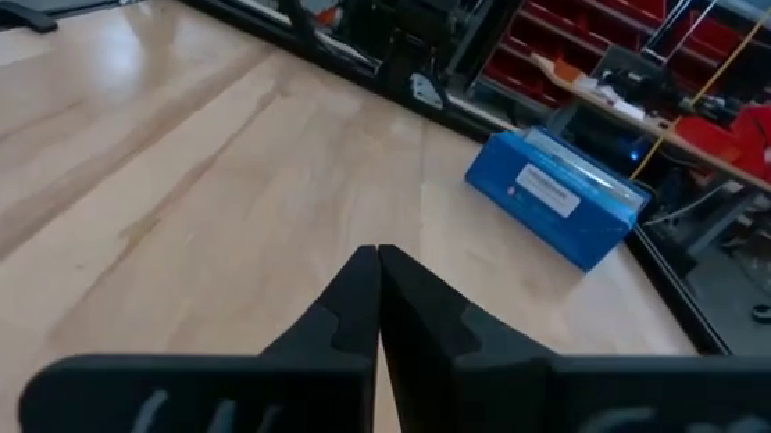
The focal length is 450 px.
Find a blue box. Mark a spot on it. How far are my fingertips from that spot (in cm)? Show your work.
Where the fingertips would meet: at (370, 261), depth: about 10.9 cm
Blue box: at (568, 197), depth: about 46.2 cm
Ahead = object depth - fingertip depth = 46.2 - 10.9 = 35.3 cm
Right of the fingertips: about 24.0 cm
Down from the fingertips: about -0.6 cm
Total distance = sqrt(ahead^2 + right^2 + down^2) = sqrt(35.3^2 + 24.0^2 + (-0.6)^2) = 42.7 cm
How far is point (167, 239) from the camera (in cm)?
27.4
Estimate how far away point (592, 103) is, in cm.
209.4
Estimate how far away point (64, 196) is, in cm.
26.9
